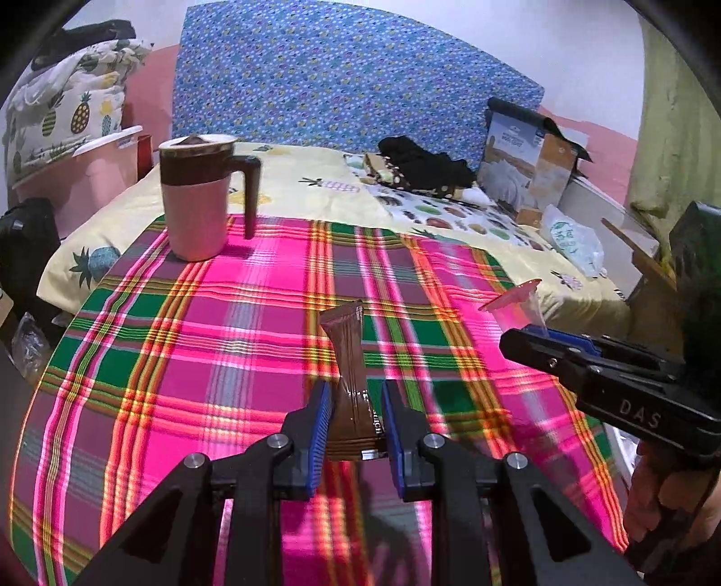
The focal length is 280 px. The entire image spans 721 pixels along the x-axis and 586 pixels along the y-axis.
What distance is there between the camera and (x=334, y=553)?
0.379 ft

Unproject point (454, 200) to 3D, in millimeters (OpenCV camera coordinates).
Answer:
(403, -483, 1036)

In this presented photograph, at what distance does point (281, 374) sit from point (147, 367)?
112 millimetres

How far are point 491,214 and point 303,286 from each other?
1.078 m

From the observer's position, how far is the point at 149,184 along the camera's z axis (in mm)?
615

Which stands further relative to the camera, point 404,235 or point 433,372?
point 404,235

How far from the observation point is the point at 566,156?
85.6cm

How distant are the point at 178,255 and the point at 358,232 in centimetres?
24.7

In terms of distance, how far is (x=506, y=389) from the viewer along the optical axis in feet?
0.771

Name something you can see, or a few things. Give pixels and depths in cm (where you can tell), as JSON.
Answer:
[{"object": "box", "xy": [527, 162], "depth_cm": 92.9}, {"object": "yellow sheet", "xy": [307, 180], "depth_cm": 80.8}, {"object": "blue headboard", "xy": [343, 77]}, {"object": "plaid cloth", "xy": [203, 343], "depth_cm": 20.2}]

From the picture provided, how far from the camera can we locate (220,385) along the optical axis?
0.180m

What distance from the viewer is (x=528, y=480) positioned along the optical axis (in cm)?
5.5

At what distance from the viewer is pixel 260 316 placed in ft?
0.785

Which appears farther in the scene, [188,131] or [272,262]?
[188,131]

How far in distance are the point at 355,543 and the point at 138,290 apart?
296 millimetres

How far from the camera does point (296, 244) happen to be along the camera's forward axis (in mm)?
340

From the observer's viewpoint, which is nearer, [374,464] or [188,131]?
[374,464]

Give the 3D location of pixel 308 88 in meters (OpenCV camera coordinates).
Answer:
(-0.224, -1.031, 0.925)
